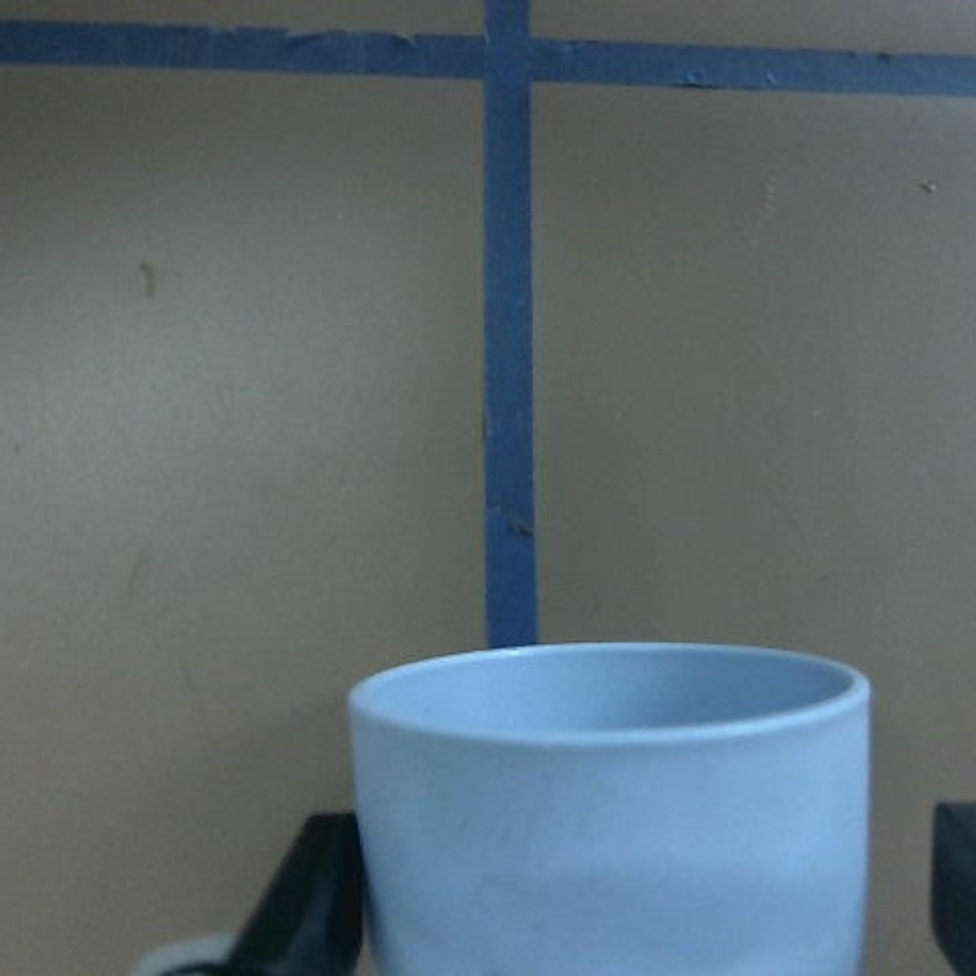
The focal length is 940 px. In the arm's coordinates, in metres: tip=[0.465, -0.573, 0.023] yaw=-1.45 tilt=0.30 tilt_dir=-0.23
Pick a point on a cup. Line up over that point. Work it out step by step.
Cup: at (580, 808)
Going straight down, the gripper lands at: (639, 831)
Offset right in the image ~ -0.014 m
Offset up in the image ~ 0.010 m
Image right, in the arm's axes = (cos(yaw), sin(yaw)) = (cos(-1.45), sin(-1.45)) = (0.121, -0.993)
Image up, in the arm's axes = (-sin(yaw), cos(yaw)) = (0.993, 0.121)
Move = offset right * image right + offset up * image up = -0.014 * (0.121, -0.993) + 0.010 * (0.993, 0.121) = (0.008, 0.015) m
Goal = tip + move = (0.465, -0.573) + (0.008, 0.015) = (0.473, -0.558) m
Length of the move = sqrt(0.008**2 + 0.015**2) = 0.017 m
Lined up to begin with (within 0.02 m)? 0.017 < 0.02, so yes
